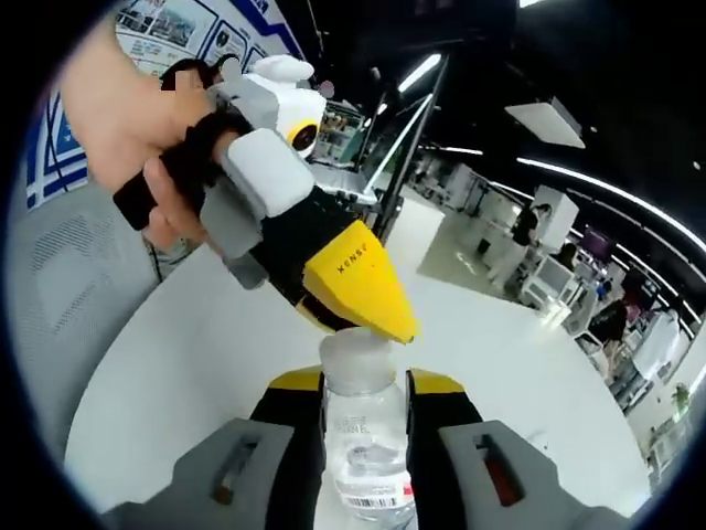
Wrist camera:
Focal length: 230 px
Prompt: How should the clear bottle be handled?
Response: Hold it upright and grip it gently but firmly around the body so it doesn't get squashed or slip.

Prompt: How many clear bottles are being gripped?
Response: Just one

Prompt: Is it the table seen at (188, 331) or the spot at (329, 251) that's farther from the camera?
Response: the table seen at (188, 331)

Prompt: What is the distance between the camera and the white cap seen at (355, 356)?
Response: approximately 9.1 centimeters

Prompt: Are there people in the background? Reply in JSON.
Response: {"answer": "yes"}

